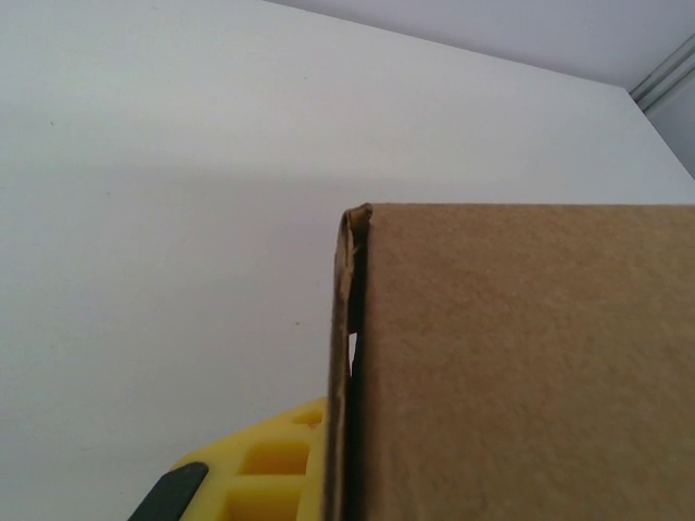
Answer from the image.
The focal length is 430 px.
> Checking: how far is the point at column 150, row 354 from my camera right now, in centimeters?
20.6
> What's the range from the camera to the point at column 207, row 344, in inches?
8.6
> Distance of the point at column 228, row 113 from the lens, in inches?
12.1
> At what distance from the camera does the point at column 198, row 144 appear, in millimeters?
283
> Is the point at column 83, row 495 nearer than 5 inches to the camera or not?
no
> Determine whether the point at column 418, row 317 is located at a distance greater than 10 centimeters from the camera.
no
